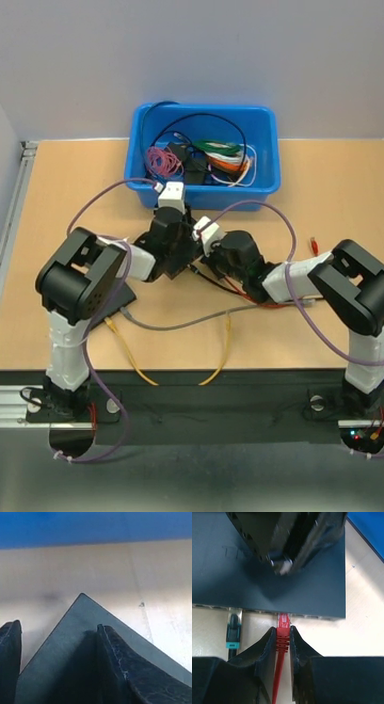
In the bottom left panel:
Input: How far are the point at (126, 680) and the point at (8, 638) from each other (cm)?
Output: 5.5cm
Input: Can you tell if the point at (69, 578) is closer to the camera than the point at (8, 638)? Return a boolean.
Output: false
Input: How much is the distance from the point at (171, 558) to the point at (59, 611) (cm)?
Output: 7.1cm
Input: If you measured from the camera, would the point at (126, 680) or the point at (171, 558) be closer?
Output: the point at (126, 680)
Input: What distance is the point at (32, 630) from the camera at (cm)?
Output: 16.3cm
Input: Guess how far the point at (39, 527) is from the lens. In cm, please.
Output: 14.3cm
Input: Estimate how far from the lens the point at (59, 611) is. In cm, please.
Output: 16.8cm
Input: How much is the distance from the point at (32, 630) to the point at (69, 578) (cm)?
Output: 3.3cm
